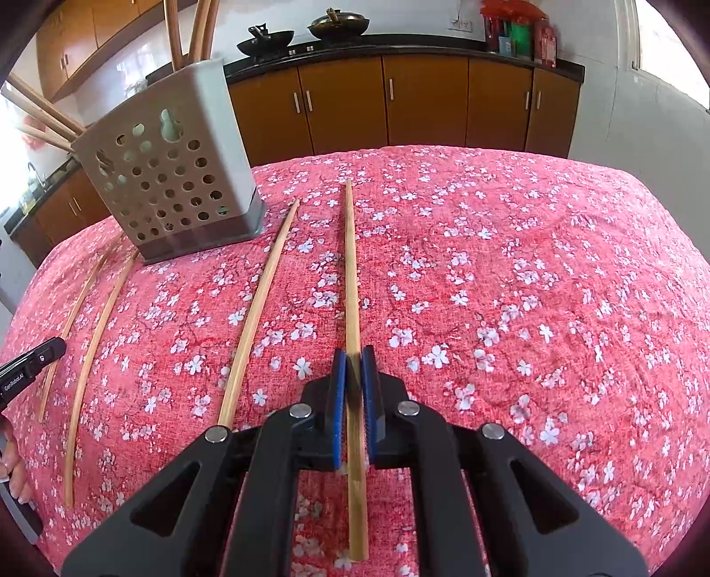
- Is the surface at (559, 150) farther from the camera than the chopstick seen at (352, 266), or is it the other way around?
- The surface at (559, 150).
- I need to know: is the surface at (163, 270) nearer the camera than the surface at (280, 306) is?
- No.
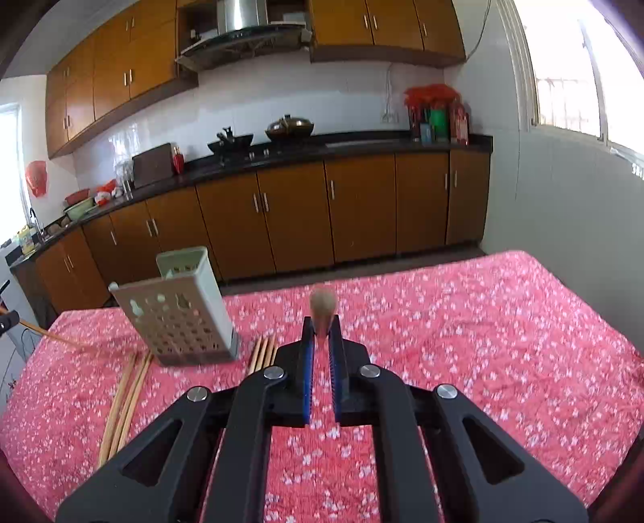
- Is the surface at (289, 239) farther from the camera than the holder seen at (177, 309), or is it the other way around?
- The surface at (289, 239).
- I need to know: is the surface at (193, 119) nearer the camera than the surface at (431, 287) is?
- No.
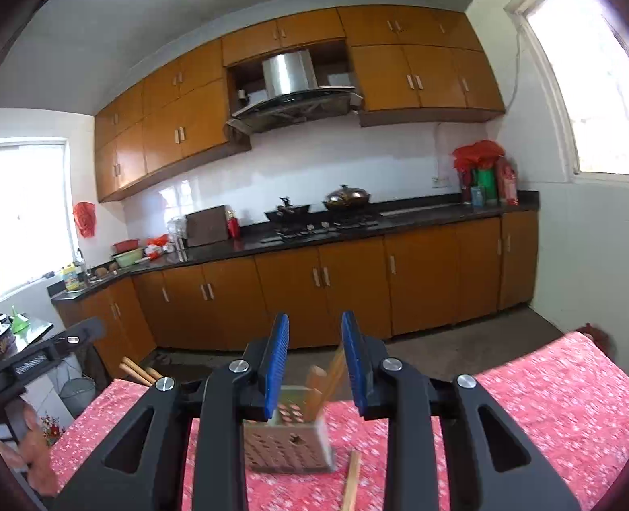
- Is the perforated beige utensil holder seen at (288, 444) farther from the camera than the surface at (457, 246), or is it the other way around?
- The surface at (457, 246).
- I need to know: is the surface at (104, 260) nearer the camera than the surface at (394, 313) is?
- No.
